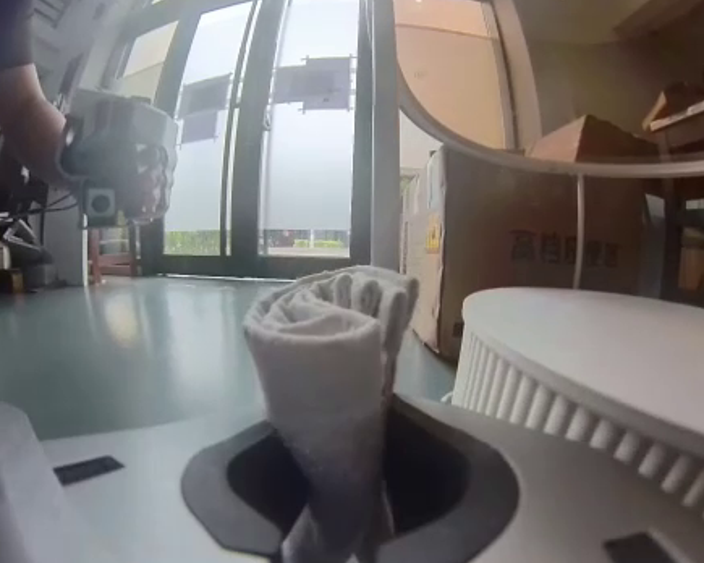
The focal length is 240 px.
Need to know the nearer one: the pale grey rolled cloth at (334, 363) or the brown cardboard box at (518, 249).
pale grey rolled cloth
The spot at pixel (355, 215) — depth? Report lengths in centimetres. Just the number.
146.8
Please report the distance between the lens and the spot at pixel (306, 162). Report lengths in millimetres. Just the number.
1459
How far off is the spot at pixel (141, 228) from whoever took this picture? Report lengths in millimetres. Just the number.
1528
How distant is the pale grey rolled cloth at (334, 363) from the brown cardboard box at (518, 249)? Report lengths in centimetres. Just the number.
57.9
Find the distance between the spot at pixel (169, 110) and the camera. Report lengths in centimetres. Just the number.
141.1
